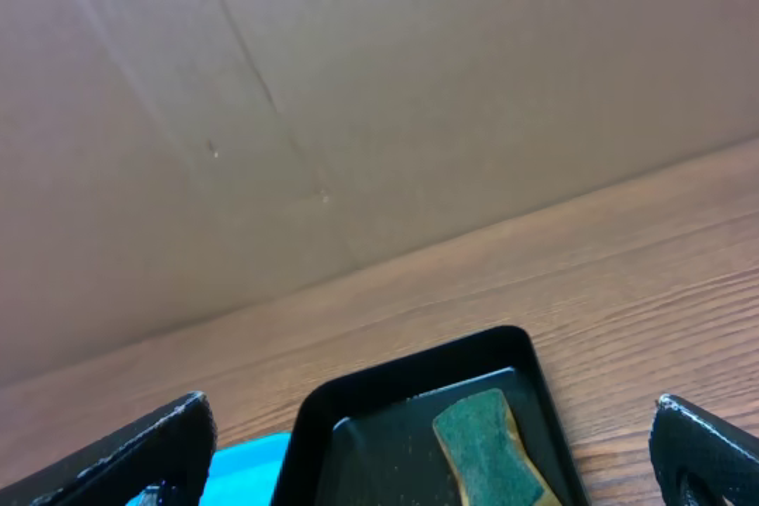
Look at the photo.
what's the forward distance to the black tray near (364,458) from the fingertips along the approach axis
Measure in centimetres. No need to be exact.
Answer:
17 centimetres.
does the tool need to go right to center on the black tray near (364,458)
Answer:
No.
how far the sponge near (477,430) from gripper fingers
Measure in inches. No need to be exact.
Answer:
8 inches.
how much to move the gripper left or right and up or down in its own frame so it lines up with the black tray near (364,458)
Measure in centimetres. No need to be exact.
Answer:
Left by 5 centimetres, then down by 21 centimetres.
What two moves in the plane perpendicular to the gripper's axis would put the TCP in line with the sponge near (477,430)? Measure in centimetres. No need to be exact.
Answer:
Right by 3 centimetres, then down by 15 centimetres.
